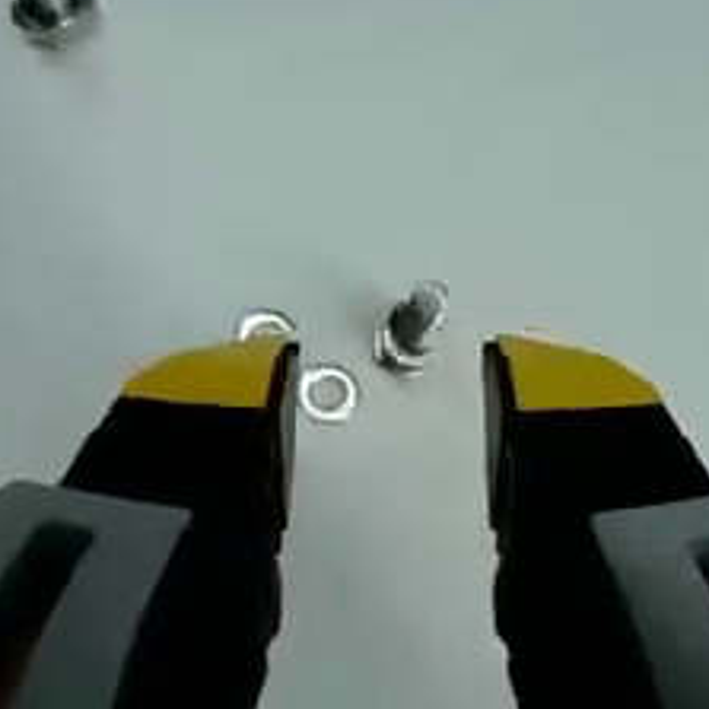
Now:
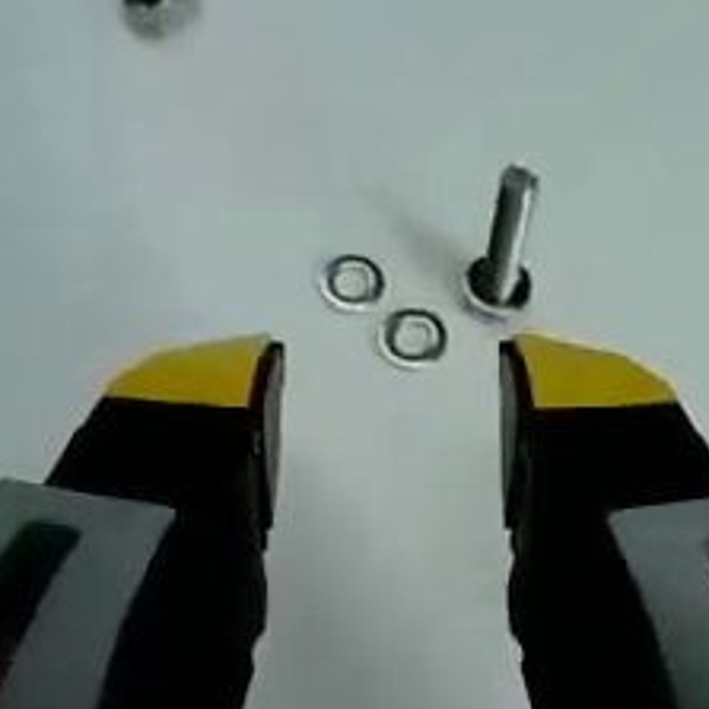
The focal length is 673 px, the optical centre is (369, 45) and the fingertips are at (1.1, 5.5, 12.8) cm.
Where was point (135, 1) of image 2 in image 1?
[29, 20]
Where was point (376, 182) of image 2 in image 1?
[287, 226]
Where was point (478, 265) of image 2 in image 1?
[398, 317]
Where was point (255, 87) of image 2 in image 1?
[159, 117]
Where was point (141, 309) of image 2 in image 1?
[69, 349]
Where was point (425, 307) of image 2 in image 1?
[339, 362]
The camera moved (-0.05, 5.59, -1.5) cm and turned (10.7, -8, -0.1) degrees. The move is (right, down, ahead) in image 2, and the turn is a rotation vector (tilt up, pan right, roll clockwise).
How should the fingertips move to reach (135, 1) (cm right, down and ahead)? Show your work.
Same point in image 1: (29, 20)
Lens distortion: noticeable, but triangulation still works here
Corrected for the turn = (29, 20) rotated by (-10.7, 8, 0.1) degrees = (137, 144)
Parallax in y = 144 - 1 = 143 px
Pixels from centre = 144 - 45 = 99 px
Depth = (focal length * move down - pixels from centre * move ahead) / parallax = (673 * 5.59 - 99 * (-1.5)) / 143 = (3762.07 - (-148.5)) / 143 = 3910.57 / 143 = 27.3 cm
Right of the camera: about -10.0 cm
Down from the camera: about -1.9 cm
From the fingertips = (right, down, depth) - fingertips = (-10.0, -1.9, 27.3) - (1.1, 5.5, 12.8) = (-11.1, -7.4, 14.5) cm
If I closed now, would that point be between the fingertips? no
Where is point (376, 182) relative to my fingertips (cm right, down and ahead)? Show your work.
Same point in image 1: (287, 226)
Lens distortion: small
Corrected for the turn = (287, 226) rotated by (-10.7, 8, 0.1) degrees = (379, 368)
Parallax in y = 368 - 182 = 186 px
Pixels from centre = 368 - 45 = 323 px
Depth = (focal length * move down - pixels from centre * move ahead) / parallax = (673 * 5.59 - 323 * (-1.5)) / 186 = (3762.07 - (-484.5)) / 186 = 4246.57 / 186 = 22.8 cm
Right of the camera = (x - centre x) * depth / focal length = (376 - 369) * 22.8 / 673 = 0.2 cm
Down from the camera = (y - centre y) * depth / focal length = (182 - 45) * 22.8 / 673 = 4.6 cm
From the fingertips = (right, down, depth) - fingertips = (0.2, 4.6, 22.8) - (1.1, 5.5, 12.8) = (-0.9, -0.9, 10.0) cm
If I closed now, would that point be between the fingertips? no
